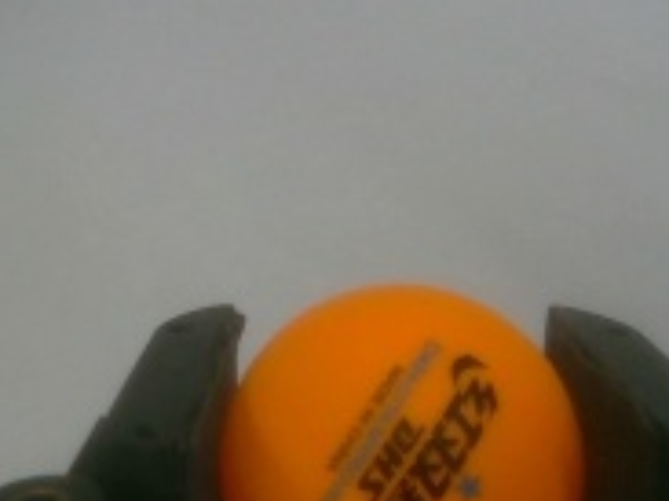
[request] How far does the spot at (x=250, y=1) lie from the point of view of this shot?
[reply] 26.0 cm
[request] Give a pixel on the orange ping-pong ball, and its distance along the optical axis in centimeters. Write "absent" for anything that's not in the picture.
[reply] (x=400, y=462), 7.4 cm
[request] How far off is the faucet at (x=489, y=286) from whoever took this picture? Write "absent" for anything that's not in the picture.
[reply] absent
